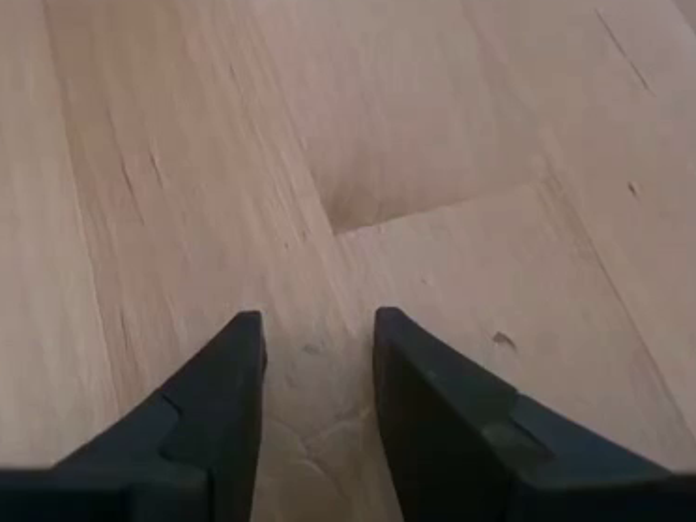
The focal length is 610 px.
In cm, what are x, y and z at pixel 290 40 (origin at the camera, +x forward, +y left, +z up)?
(14.0, 1.3, 5.1)

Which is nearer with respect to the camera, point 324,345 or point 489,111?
point 324,345

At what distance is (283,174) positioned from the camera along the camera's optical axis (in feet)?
0.415

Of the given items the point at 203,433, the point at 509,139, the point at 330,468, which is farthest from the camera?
the point at 509,139

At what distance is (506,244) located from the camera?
0.126 m

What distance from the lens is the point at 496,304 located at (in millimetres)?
120

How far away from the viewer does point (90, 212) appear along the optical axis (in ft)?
0.392

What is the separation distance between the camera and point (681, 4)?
155mm

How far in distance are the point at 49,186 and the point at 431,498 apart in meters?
0.095

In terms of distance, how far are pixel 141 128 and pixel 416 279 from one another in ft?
0.218

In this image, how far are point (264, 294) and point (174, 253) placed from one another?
20 mm

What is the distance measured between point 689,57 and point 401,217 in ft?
0.263

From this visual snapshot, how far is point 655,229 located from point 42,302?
0.402 ft

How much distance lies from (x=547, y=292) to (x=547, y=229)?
0.045 ft

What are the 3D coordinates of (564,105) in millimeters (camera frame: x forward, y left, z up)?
(140, -47, 34)

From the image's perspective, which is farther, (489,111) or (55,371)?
(489,111)

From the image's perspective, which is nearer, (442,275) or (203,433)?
(203,433)

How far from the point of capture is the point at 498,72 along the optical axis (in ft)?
0.466

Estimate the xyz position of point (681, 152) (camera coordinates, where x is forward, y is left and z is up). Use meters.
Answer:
(0.138, -0.070, 0.023)

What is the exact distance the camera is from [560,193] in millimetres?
131

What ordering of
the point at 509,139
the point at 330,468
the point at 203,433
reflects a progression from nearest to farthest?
the point at 203,433
the point at 330,468
the point at 509,139

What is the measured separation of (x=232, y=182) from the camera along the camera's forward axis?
0.409 feet

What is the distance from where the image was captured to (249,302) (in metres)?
0.115
